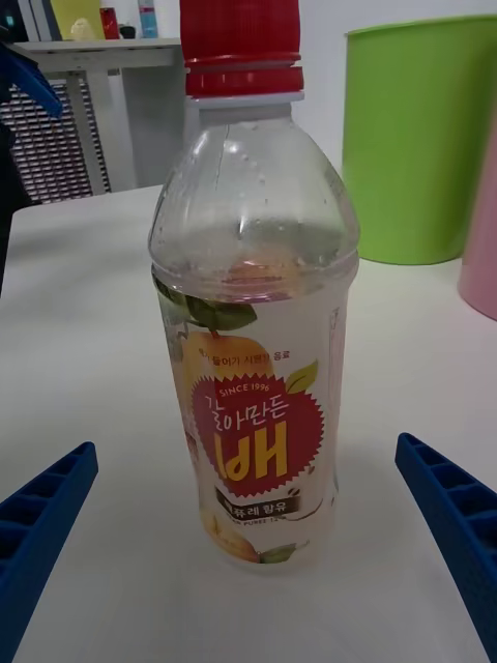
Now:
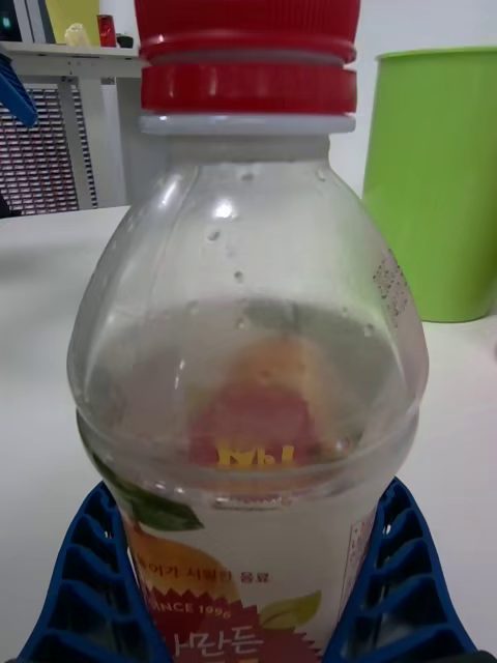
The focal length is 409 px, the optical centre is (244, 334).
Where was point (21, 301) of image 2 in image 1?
[53, 268]
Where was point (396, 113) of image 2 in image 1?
[359, 83]
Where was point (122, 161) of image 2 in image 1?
[132, 150]
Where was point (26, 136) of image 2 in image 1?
[39, 133]
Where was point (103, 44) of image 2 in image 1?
[107, 36]
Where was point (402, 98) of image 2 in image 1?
[363, 70]
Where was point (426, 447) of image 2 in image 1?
[381, 349]
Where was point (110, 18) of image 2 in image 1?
[112, 10]
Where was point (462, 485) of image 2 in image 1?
[405, 372]
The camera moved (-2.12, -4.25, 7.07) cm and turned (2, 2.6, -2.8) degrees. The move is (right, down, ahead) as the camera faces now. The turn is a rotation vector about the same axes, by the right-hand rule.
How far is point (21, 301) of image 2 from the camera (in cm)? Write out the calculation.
In image 1: (53, 268)
Lens distortion: small
Corrected for the turn = (53, 268) rotated by (-2, -2.6, 2.8) degrees = (34, 271)
Disparity in y = 271 - 301 = -30 px
Pixels from centre = 271 - 334 = -63 px
Depth = (focal length · move down - pixels from centre · move ahead) / disparity = (409 · (-4.25) - (-63) · 7.07) / (-30) = (-1738.25 - (-445.41)) / (-30) = -1292.84 / (-30) = 43.1 cm
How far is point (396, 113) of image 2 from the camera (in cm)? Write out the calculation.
In image 1: (359, 83)
Lens distortion: too large to triangulate
Depth by eye ≈ 34.2 cm
